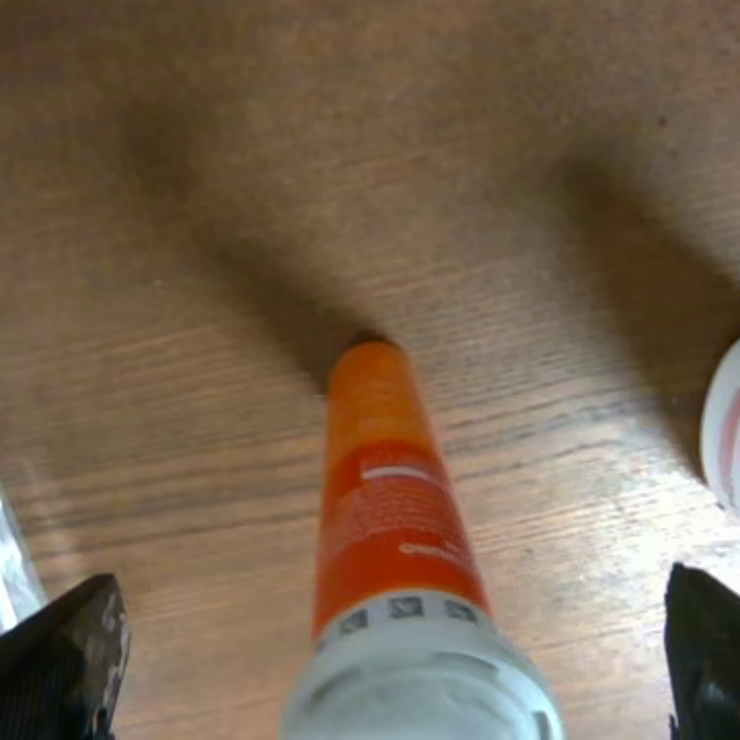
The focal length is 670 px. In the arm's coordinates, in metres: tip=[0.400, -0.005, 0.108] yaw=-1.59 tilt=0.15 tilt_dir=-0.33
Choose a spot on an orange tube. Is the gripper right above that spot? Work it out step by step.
Orange tube: at (397, 547)
Going straight down, the gripper lands at: (368, 612)
Error right in the picture ≈ 0.004 m
Error up in the picture ≈ 0.009 m
Picture right, in the arm's axes = (cos(yaw), sin(yaw)) = (cos(-1.59), sin(-1.59)) = (-0.019, -1.000)
Picture up, in the arm's axes = (-sin(yaw), cos(yaw)) = (1.000, -0.019)
Move = error right · picture right + error up · picture up = 0.004 · (-0.019, -1.000) + 0.009 · (1.000, -0.019) = (0.009, -0.004) m
New position = tip + move = (0.400, -0.005) + (0.009, -0.004) = (0.409, -0.009) m
Distance to move = √(0.009² + (-0.004)²) = 0.010 m
Lined up (within 0.02 m)? 0.010 < 0.02, so yes
